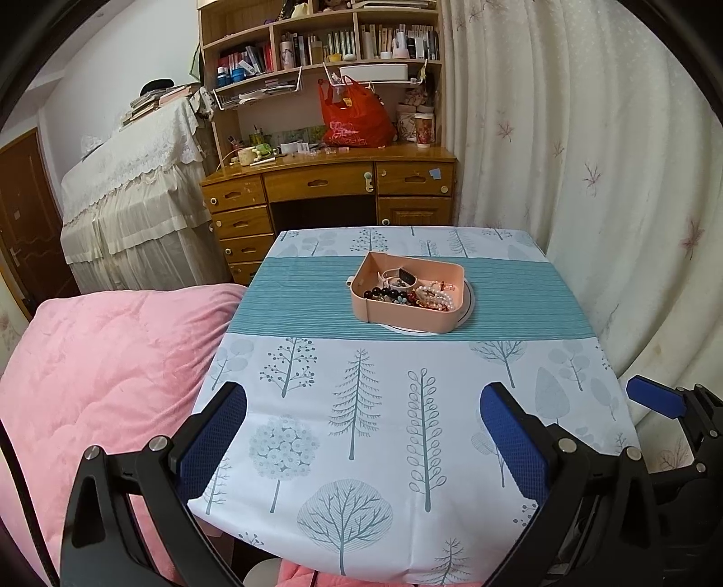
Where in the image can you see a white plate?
[469,302]

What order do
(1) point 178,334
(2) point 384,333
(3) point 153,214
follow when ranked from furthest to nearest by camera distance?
(3) point 153,214 > (1) point 178,334 > (2) point 384,333

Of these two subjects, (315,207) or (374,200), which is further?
(315,207)

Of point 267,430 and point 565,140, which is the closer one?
point 267,430

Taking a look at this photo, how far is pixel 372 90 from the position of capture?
0.985 m

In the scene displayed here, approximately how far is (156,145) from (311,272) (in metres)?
1.302

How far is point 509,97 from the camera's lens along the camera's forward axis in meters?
0.546

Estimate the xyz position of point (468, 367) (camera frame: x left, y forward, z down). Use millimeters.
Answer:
(-153, 362, 85)

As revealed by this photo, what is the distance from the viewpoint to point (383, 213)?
1190mm

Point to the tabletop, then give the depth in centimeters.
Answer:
[361, 406], 33.6 centimeters

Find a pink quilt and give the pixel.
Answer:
(104,384)

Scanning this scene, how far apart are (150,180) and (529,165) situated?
5.315 feet

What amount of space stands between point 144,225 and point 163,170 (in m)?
0.311

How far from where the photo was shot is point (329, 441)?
0.303 meters

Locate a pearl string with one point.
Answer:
(437, 295)

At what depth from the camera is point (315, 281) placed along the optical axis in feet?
1.748

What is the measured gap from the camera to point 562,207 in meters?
0.454

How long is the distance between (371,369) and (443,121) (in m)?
1.258

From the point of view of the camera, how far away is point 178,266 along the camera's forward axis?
1.285 m

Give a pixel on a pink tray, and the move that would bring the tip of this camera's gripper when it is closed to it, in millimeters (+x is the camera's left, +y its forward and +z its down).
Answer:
[408,312], offset (-71, 270, -26)

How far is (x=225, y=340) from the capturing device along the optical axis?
1.426 ft

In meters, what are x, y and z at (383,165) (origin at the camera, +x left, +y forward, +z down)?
(-0.100, 1.041, -0.581)
